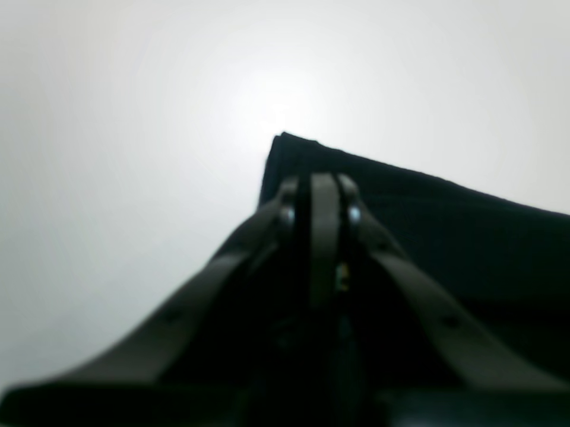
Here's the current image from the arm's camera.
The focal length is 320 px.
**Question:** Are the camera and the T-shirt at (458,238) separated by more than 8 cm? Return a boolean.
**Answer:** True

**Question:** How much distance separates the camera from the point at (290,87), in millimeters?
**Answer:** 163 mm, roughly.

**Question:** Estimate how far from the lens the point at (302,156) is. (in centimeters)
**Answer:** About 15.5 cm.

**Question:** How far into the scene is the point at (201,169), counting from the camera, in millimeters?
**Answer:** It's roughly 149 mm from the lens.

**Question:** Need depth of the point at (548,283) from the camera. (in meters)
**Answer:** 0.156 m from the camera.

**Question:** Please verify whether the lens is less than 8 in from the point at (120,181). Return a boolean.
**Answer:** True

